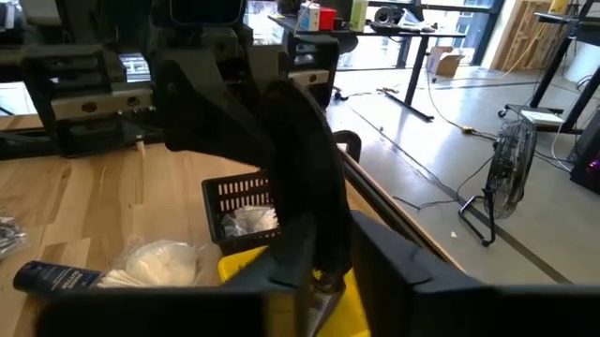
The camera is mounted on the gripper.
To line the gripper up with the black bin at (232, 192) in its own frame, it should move 4.3 in left and 4.5 in down.
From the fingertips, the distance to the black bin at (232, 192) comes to 12.3 in.
